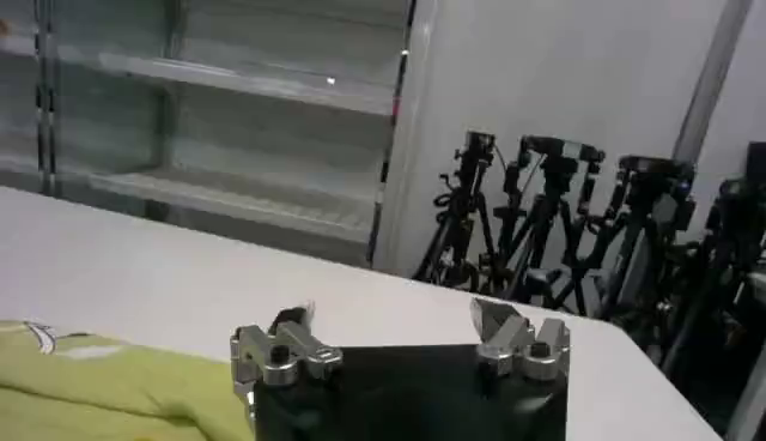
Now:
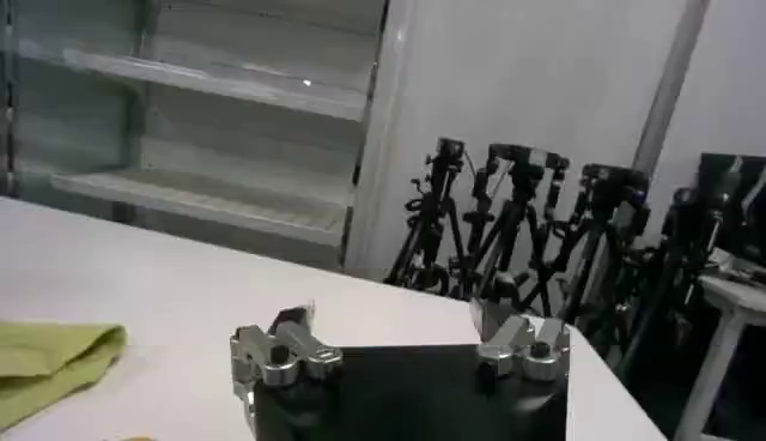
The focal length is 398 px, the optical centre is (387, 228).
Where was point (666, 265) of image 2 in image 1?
[712, 262]
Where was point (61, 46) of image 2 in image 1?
[97, 50]
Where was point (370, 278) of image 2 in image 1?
[398, 275]
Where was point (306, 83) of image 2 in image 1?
[330, 81]
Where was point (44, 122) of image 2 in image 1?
[83, 124]
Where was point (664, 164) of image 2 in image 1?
[708, 155]
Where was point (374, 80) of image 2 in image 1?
[401, 75]
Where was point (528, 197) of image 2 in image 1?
[561, 191]
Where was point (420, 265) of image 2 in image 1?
[450, 262]
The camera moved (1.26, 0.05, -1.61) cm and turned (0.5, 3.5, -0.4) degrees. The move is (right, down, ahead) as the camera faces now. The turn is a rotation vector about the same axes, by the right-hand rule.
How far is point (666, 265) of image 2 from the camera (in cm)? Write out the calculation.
In image 1: (712, 262)
Lens distortion: small
With the camera's turn undone = (712, 262) rotated by (-0.5, -3.5, 0.4) degrees = (673, 266)
Shift in x = 673 − 666 = 7 px, too small to triangulate
Depth by eye ≈ 121.5 cm
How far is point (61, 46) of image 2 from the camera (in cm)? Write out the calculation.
In image 1: (97, 50)
Lens distortion: small
With the camera's turn undone = (97, 50) rotated by (-0.5, -3.5, 0.4) degrees = (61, 43)
Shift in y = 43 − 46 = -3 px, too small to triangulate
Depth by eye ≈ 116.2 cm
